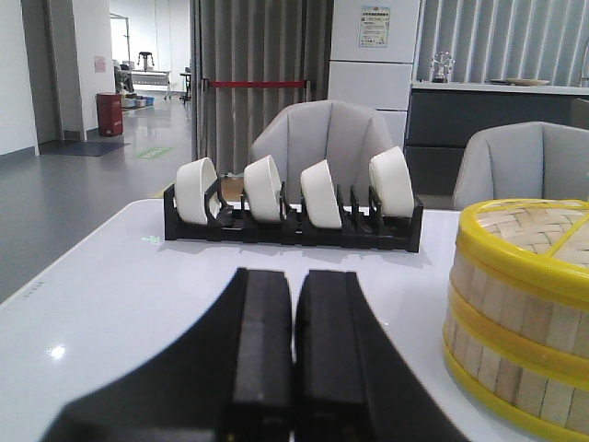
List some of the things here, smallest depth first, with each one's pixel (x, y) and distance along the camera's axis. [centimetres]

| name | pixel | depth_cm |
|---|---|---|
| yellow bamboo steamer | [516, 327] | 35.3 |
| white cup | [317, 189] | 68.4 |
| white cup | [389, 175] | 69.2 |
| white cup | [193, 180] | 69.3 |
| white cup | [261, 178] | 70.1 |
| black dish rack | [359, 229] | 72.8 |
| gray chair | [533, 159] | 109.1 |
| gray chair | [302, 135] | 156.6 |

